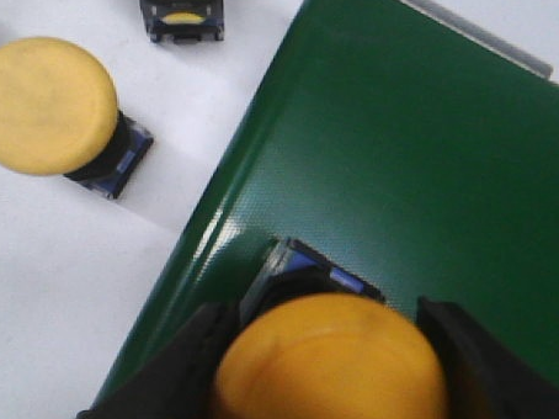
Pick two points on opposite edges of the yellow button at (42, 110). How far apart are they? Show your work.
True size ≈ 3.7 cm
Endpoints: (42, 37), (42, 174)
Size in the image = 174 - 37 = 137 px
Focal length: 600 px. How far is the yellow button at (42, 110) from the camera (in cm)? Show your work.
Depth = focal length · true size / size in the image = 600 · 3.7 / 137 = 16.2 cm
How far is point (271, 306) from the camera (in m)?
0.14
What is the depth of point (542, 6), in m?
0.27
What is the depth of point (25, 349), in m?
0.22
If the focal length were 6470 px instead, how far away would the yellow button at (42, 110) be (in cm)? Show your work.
Depth = focal length · true size / size in the image = 6470 · 3.7 / 137 = 174.7 cm
